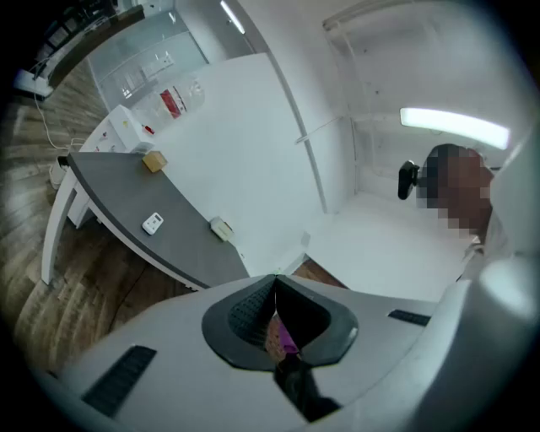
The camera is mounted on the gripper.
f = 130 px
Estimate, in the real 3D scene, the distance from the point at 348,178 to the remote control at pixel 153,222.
2.41 metres.
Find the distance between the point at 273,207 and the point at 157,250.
1.19 metres.
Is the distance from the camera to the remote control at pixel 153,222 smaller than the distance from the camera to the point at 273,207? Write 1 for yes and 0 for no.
1
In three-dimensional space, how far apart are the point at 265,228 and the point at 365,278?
1.43 metres.
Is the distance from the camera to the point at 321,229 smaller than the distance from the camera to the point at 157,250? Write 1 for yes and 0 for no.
0
